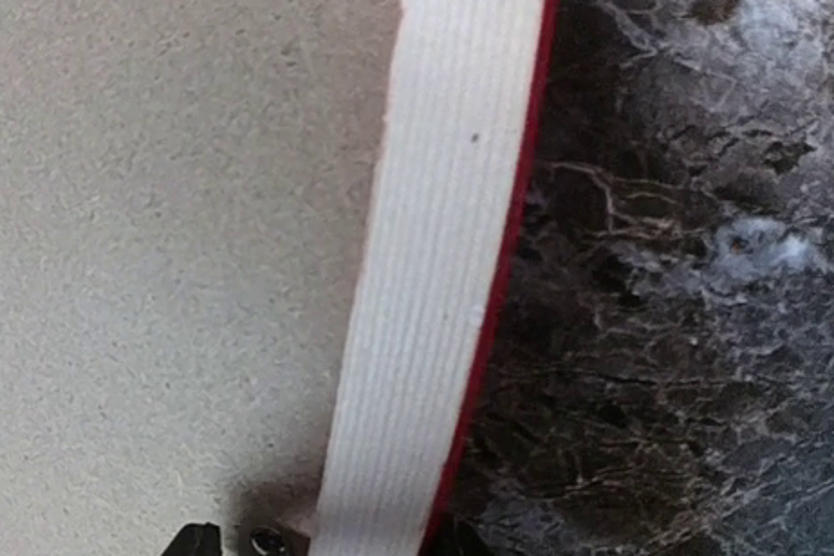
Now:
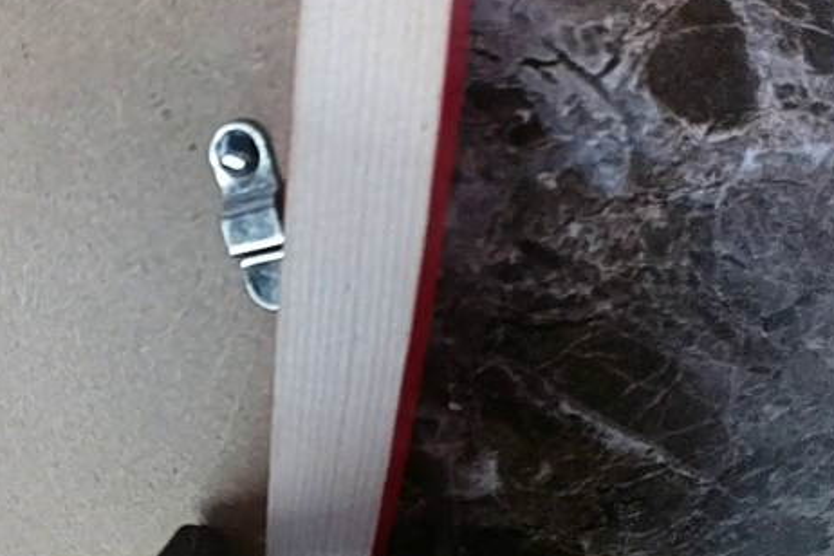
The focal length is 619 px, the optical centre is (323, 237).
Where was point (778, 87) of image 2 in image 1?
out of view
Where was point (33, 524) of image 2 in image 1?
out of view
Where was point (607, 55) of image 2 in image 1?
out of view
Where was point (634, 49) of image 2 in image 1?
out of view
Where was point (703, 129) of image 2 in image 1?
out of view
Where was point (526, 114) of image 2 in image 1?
out of view
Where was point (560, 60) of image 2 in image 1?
out of view
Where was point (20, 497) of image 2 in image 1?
out of view
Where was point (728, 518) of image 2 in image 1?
out of view
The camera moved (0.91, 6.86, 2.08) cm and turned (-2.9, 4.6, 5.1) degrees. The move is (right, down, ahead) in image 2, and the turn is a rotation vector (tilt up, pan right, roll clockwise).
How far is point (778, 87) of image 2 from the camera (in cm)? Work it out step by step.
In image 1: out of view, so can't triangulate
Depth by eye ~ 6.3 cm
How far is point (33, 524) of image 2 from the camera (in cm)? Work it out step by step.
In image 1: out of view, so can't triangulate
Depth by eye ~ 11.6 cm
